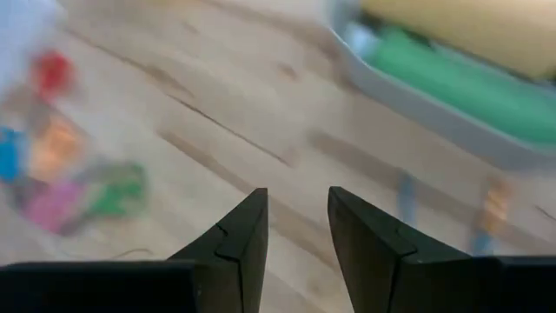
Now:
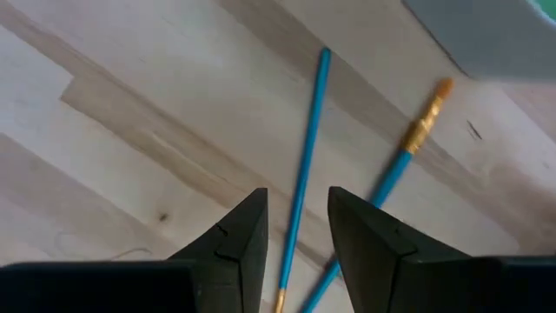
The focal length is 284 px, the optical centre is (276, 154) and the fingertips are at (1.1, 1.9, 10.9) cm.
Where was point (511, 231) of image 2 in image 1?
out of view
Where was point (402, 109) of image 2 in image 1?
[468, 202]
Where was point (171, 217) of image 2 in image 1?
[322, 291]
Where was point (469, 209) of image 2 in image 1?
out of view
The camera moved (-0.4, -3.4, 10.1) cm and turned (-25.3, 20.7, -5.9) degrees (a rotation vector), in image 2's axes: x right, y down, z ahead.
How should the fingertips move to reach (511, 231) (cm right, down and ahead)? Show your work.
Same point in image 1: out of view, so can't triangulate
Depth ≈ 16.8 cm
Right of the camera ≈ 14.1 cm
Down from the camera ≈ 4.7 cm
From the fingertips = (right, down, depth) − fingertips = (14.1, 4.7, 16.8) − (1.1, 1.9, 10.9) = (13.0, 2.8, 5.9) cm
Between the fingers? no
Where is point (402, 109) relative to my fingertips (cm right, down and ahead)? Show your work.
Same point in image 1: (468, 202)
Lens distortion: small
Without the rotation = (468, 202) rotated by (25.3, -20.7, 5.9) degrees = (345, 88)
Parallax in x = 345 − 402 = -57 px
Pixels from centre = 345 − 276 = 69 px
Depth = (focal length × move right − pixels from centre × move ahead) / parallax = (284 × (-0.4) − 69 × 10.1) / (-57) = (-113.6 − 696.9) / (-57) = -810.5 / (-57) = 14.2 cm
Right of the camera = (x − centre x) × depth / focal length = (402 − 276) × 14.2 / 284 = 6.3 cm
Down from the camera = (y − centre y) × depth / focal length = (109 − 154) × 14.2 / 284 = -2.2 cm
From the fingertips = (right, down, depth) − fingertips = (6.3, -2.2, 14.2) − (1.1, 1.9, 10.9) = (5.2, -4.1, 3.3) cm
Between the fingers? no
